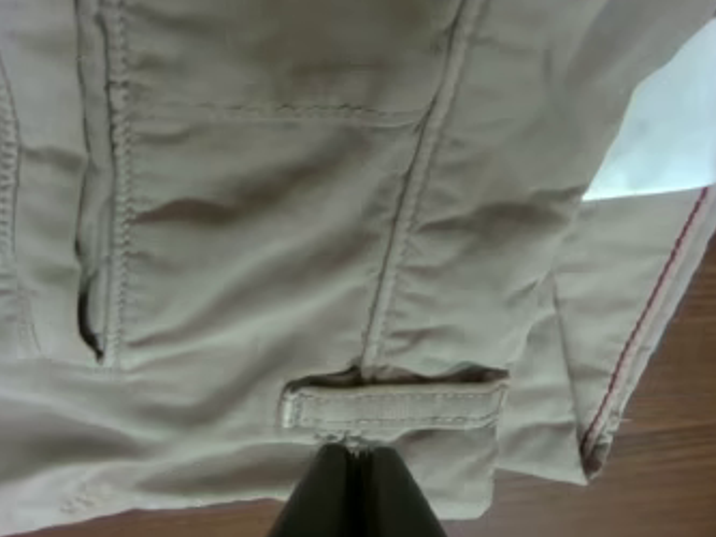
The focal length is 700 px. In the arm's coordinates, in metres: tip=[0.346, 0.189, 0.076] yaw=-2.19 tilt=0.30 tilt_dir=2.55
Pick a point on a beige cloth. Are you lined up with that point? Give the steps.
Beige cloth: pixel (149, 112)
Going straight down, the gripper lands at: (354, 185)
Error right in the picture ≈ -0.040 m
Error up in the picture ≈ 0.016 m
Picture right, in the arm's axes = (cos(yaw), sin(yaw)) = (cos(-2.19), sin(-2.19)) = (-0.580, -0.814)
Picture up, in the arm's axes = (-sin(yaw), cos(yaw)) = (0.814, -0.580)
Move = error right · picture right + error up · picture up = -0.040 · (-0.580, -0.814) + 0.016 · (0.814, -0.580) = (0.036, 0.023) m
New position = tip + move = (0.346, 0.189) + (0.036, 0.023) = (0.382, 0.212) m
Length of the move = √(0.036² + 0.023²) = 0.043 m
Lined up (within 0.02 m)? 0.043 ≥ 0.02, so no
